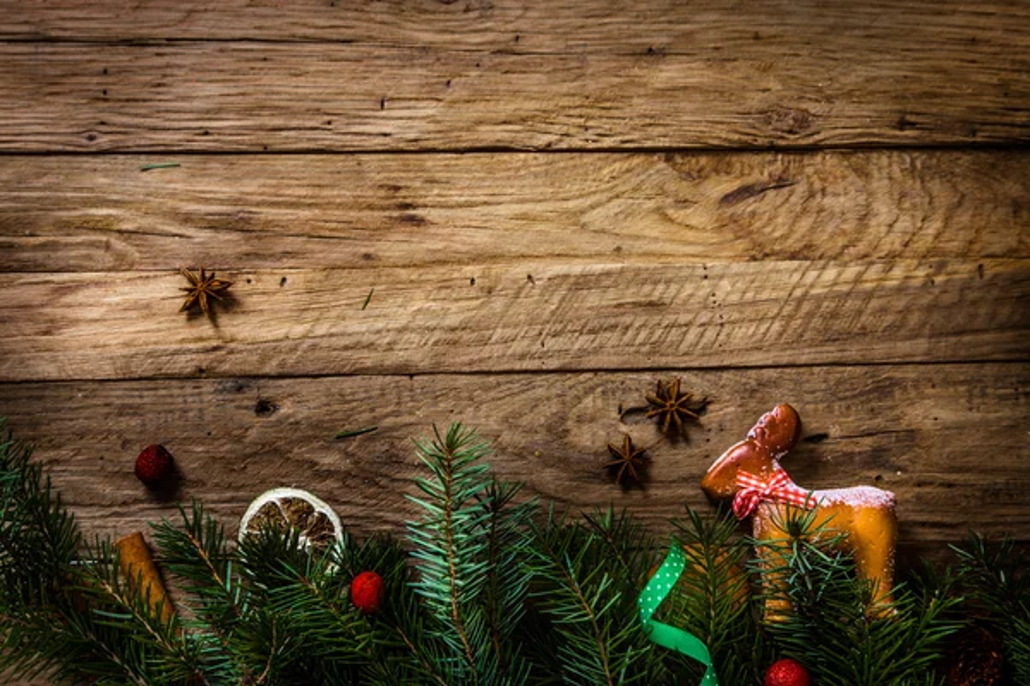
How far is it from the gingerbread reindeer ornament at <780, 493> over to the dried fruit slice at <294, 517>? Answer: 234 mm
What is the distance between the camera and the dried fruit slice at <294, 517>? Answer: 621 mm
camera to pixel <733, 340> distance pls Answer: 646 mm
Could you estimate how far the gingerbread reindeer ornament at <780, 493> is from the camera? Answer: 608 mm
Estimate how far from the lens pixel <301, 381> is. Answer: 644 mm
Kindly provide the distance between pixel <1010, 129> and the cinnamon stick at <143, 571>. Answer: 488 mm
